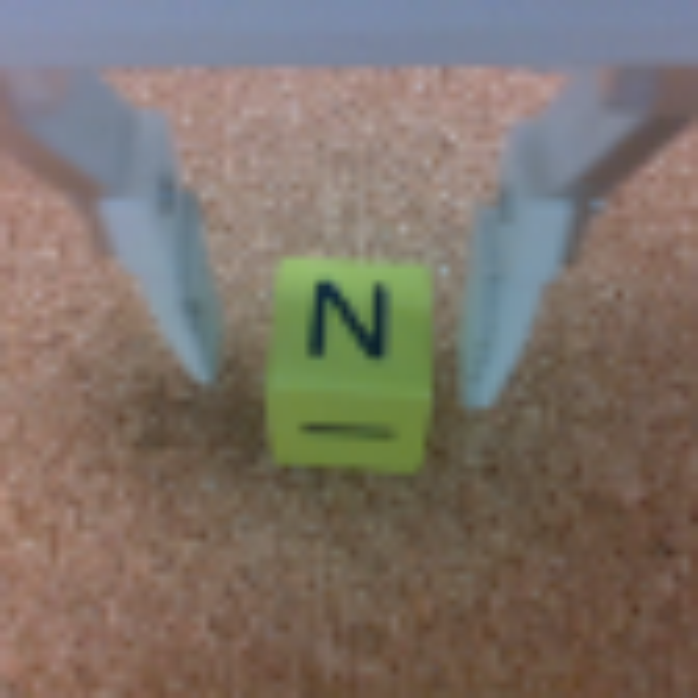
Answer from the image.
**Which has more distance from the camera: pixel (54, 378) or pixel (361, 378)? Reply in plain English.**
pixel (54, 378)

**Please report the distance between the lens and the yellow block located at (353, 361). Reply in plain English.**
Depth: 17.9cm.

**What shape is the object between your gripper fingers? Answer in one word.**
Cube

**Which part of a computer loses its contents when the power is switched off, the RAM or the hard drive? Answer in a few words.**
The RAM

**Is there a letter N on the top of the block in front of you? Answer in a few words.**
Yes, there is.

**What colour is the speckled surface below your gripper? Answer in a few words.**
Brown

